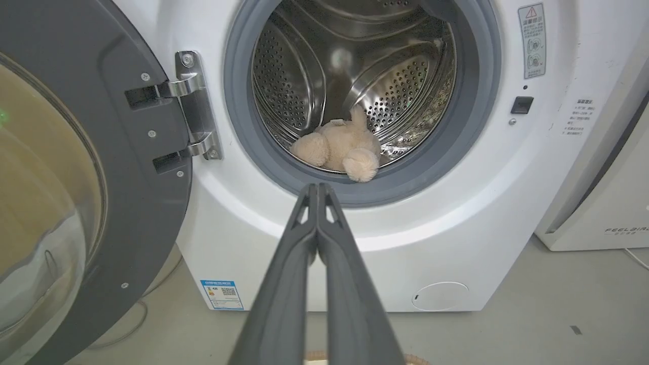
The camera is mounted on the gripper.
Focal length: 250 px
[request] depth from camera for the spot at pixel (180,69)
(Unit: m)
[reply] about 0.291 m
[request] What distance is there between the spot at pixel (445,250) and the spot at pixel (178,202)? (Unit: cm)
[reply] about 42.1 cm
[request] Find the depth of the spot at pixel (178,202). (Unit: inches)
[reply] about 12.1 in
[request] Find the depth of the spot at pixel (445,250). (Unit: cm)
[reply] about 42.7 cm
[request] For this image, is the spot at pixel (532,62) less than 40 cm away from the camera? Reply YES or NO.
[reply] YES
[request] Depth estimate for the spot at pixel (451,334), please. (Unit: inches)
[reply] about 20.6 in
